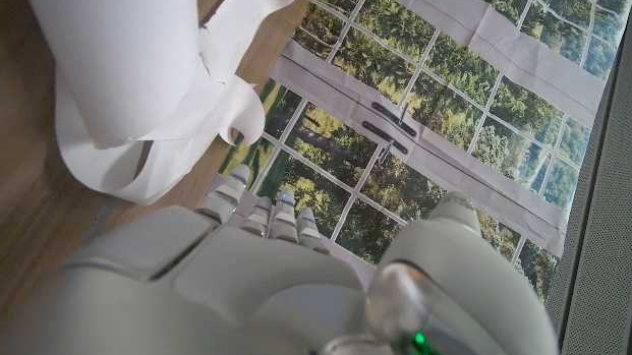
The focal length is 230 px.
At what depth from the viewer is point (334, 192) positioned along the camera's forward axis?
20.26 inches

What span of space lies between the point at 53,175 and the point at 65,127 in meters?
0.033

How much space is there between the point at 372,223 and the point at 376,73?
32.9 cm

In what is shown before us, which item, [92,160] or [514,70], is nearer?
[92,160]

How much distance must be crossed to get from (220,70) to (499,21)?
753 mm

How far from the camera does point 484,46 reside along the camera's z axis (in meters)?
0.592

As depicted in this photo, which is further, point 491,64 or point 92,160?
point 491,64

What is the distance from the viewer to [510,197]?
0.530 metres

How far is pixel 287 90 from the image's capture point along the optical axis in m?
0.526

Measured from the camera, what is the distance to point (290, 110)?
521 millimetres

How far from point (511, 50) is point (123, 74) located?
83.1 centimetres

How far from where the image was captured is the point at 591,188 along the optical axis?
1.128 metres

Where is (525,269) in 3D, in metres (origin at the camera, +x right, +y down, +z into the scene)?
(0.494, 0.200, 0.513)

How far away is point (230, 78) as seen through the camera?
0.943 ft

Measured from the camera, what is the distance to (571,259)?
1.069m

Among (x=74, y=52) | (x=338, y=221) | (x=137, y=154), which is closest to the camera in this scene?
(x=74, y=52)

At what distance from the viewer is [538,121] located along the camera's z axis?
22.38 inches

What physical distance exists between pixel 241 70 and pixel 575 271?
1618mm

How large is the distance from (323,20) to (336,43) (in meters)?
0.061

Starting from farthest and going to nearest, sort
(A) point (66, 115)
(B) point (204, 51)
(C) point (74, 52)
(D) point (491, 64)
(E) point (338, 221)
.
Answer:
(D) point (491, 64)
(E) point (338, 221)
(B) point (204, 51)
(A) point (66, 115)
(C) point (74, 52)

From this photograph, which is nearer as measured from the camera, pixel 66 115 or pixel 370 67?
pixel 66 115

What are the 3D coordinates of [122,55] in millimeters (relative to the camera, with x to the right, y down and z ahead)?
(-83, -49, 102)

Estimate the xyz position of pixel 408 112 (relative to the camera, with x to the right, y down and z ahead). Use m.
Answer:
(0.223, -0.144, 0.543)
